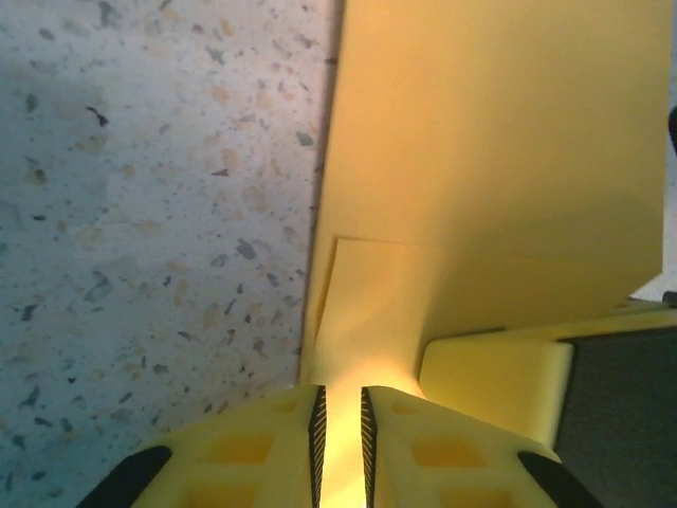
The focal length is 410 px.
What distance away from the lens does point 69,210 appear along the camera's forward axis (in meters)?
0.064

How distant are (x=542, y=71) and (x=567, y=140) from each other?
32 mm

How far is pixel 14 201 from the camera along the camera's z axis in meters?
0.060

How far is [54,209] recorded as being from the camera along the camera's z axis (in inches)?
2.48

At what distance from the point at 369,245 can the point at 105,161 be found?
60 mm

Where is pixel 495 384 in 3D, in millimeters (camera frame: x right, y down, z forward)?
(37, 31, 95)

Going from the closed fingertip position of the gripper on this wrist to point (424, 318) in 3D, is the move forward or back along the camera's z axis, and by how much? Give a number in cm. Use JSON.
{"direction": "forward", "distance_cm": 2.6}

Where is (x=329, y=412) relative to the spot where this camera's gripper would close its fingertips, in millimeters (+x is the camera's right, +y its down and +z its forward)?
(-4, 6, 11)

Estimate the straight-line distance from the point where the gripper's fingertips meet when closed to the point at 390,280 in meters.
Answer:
0.034

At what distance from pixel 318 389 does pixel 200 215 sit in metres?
0.042

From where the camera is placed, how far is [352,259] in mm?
100

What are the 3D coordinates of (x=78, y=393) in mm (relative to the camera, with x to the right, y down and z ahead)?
(-44, 24, 70)

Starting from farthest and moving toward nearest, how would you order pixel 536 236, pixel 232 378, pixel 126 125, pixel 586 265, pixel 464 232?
1. pixel 586 265
2. pixel 536 236
3. pixel 464 232
4. pixel 232 378
5. pixel 126 125

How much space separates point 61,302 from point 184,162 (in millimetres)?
31

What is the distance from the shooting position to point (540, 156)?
147 millimetres

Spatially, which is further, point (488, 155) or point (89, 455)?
point (488, 155)

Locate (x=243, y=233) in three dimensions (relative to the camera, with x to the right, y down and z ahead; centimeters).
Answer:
(-1.9, -0.4, 8.3)

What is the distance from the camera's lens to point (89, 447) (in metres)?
0.072

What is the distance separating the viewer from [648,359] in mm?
82

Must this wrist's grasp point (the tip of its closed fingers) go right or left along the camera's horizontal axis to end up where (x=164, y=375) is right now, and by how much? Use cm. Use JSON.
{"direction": "left", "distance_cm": 3.5}

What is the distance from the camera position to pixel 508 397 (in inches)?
3.62

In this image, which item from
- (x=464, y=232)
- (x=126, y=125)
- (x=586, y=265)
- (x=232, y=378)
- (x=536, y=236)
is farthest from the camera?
(x=586, y=265)

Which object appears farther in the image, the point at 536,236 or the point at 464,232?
the point at 536,236

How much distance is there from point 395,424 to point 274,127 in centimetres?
6.0

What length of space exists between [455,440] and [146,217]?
6.5 centimetres

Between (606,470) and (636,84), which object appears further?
(636,84)

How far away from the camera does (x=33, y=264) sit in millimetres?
63
